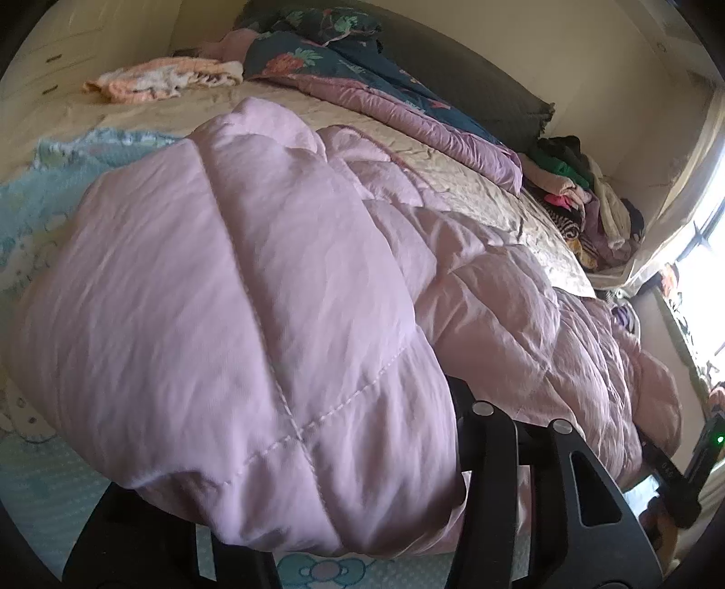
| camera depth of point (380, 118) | 84.1 cm |
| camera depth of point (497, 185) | 96.1 cm |
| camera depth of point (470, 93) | 131.5 cm |
